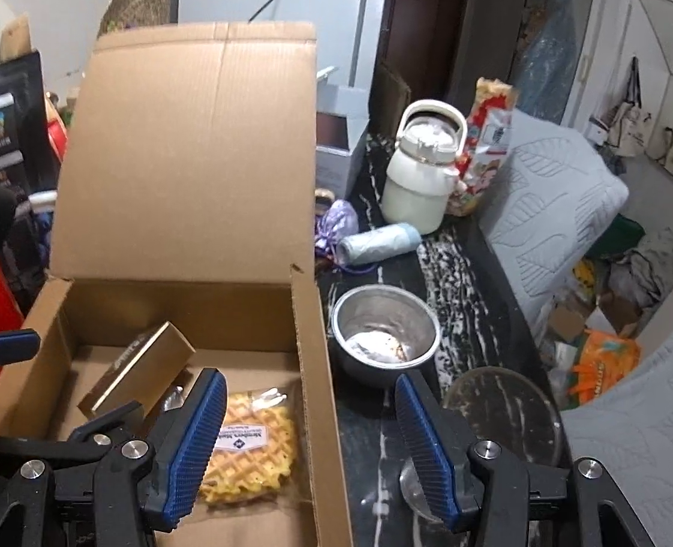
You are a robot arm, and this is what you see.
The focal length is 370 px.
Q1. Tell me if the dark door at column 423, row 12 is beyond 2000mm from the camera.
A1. Yes

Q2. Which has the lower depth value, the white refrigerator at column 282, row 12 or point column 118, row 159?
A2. point column 118, row 159

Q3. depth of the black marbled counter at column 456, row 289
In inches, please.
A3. 18.3

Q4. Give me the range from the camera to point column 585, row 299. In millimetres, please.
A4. 1530

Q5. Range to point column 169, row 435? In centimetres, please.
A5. 8.1

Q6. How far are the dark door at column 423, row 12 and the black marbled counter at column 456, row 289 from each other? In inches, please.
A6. 141.4

